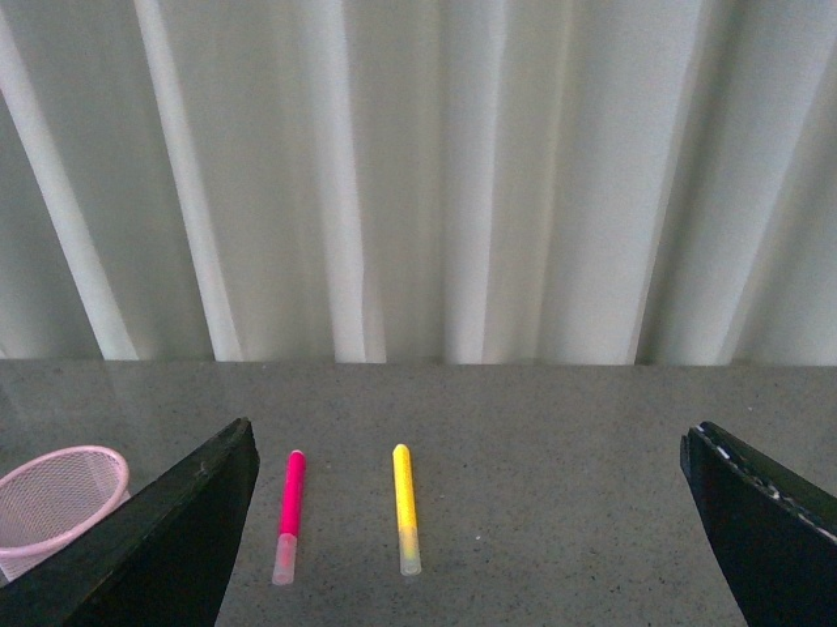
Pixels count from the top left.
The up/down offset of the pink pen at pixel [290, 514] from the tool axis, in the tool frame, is 28 cm down.
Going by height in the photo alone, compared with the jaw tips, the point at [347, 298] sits higher.
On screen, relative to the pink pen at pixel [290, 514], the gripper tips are higher.
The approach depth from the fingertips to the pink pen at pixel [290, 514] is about 22 cm.
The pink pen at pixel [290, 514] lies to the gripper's left.
